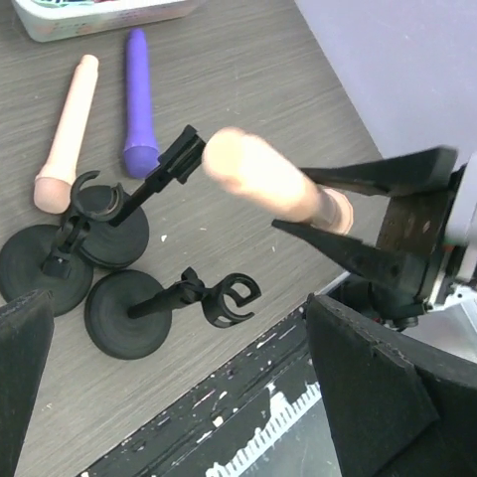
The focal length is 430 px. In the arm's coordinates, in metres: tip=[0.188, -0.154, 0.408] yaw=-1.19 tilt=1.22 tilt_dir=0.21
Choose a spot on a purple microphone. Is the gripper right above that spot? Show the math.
Purple microphone: at (140, 143)
Where the gripper would land: (38, 353)
Error right in the image: about 0.098 m
Error up in the image: about 0.269 m
Image right, in the arm's axes = (cos(yaw), sin(yaw)) = (cos(-1.19), sin(-1.19)) = (0.372, -0.928)
Image up, in the arm's axes = (-sin(yaw), cos(yaw)) = (0.928, 0.372)
Move = error right * image right + error up * image up = 0.098 * (0.372, -0.928) + 0.269 * (0.928, 0.372) = (0.286, 0.009) m
Target = tip + move = (0.188, -0.154) + (0.286, 0.009) = (0.474, -0.145) m
Distance to move = sqrt(0.286^2 + 0.009^2) = 0.286 m
Lined up (within 0.02 m)? 0.286 >= 0.02, so no
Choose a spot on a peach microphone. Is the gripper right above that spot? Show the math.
Peach microphone: at (58, 173)
Where the gripper would land: (38, 353)
Error right in the image: about -0.003 m
Error up in the image: about 0.205 m
Image right, in the arm's axes = (cos(yaw), sin(yaw)) = (cos(-1.19), sin(-1.19)) = (0.372, -0.928)
Image up, in the arm's axes = (-sin(yaw), cos(yaw)) = (0.928, 0.372)
Move = error right * image right + error up * image up = -0.003 * (0.372, -0.928) + 0.205 * (0.928, 0.372) = (0.189, 0.079) m
Target = tip + move = (0.188, -0.154) + (0.189, 0.079) = (0.377, -0.075) m
Distance to move = sqrt(0.189^2 + 0.079^2) = 0.205 m
Lined up (within 0.02 m)? 0.205 >= 0.02, so no
